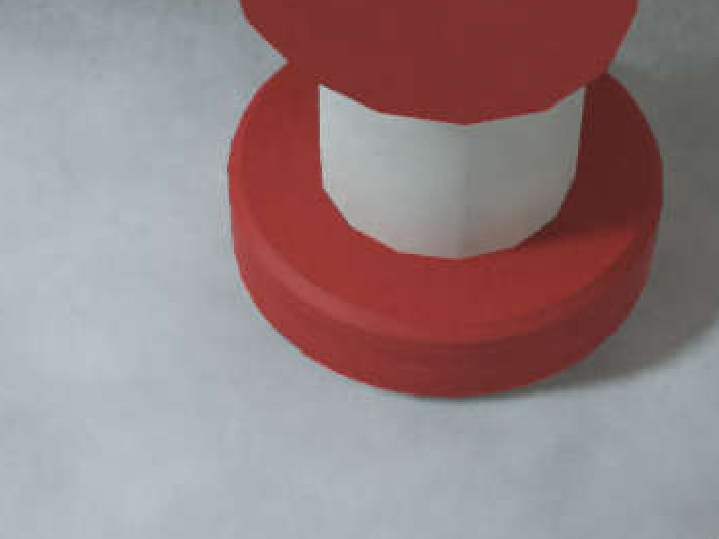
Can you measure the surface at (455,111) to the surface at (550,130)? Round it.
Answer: 6 cm
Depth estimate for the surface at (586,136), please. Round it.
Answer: 67 cm
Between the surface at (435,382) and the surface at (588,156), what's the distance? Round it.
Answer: 9 cm
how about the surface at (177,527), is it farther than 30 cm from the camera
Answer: Yep
